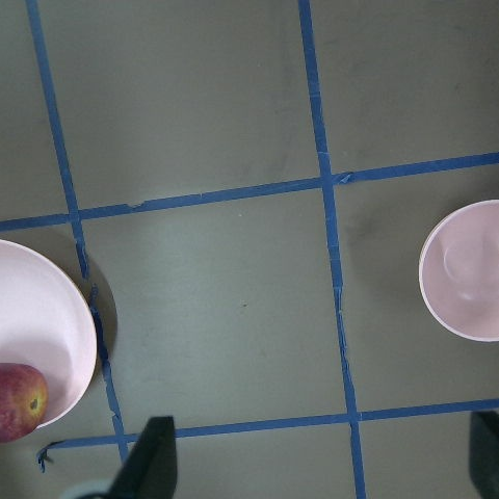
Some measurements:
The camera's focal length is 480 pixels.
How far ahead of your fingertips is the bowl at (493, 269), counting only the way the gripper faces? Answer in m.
0.283 meters

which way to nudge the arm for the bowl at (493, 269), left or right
right

